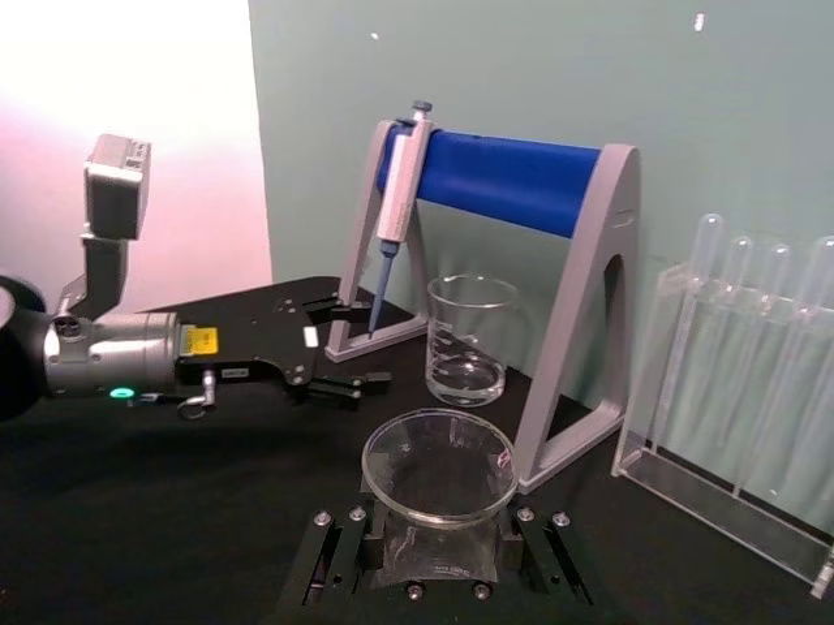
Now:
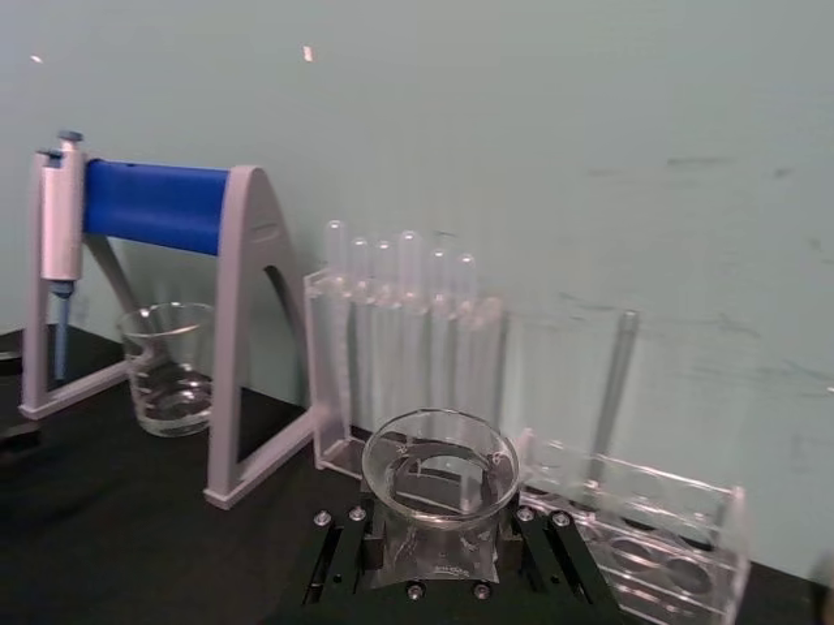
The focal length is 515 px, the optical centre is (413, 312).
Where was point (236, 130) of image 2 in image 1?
[580, 108]
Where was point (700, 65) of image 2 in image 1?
out of view
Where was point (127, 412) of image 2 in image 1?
[418, 371]
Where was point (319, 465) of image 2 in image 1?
[615, 471]
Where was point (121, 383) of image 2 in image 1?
[402, 343]
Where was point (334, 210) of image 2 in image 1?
[686, 201]
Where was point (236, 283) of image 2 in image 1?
[589, 268]
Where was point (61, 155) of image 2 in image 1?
[415, 124]
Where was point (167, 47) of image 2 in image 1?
[518, 21]
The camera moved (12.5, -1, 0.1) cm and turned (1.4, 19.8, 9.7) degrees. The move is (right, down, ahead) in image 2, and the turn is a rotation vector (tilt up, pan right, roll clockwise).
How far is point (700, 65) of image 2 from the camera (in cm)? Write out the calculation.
Same point in image 1: out of view, so can't triangulate
Depth by eye ≈ 30.0 cm
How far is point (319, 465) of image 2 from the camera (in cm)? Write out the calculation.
Same point in image 1: (615, 471)
Lens distortion: small
With the camera's turn undone = (615, 471) rotated by (-1.4, -19.8, -9.7) degrees = (452, 453)
Disparity in x = 452 - 319 = 133 px
Pixels from centre = 452 - 413 = 39 px
Depth = (focal length × move right - pixels from centre × move ahead) / disparity = (515 × 12.5 - 39 × 0.1) / 133 = (6437.5 - 3.9) / 133 = 6433.6 / 133 = 48.4 cm
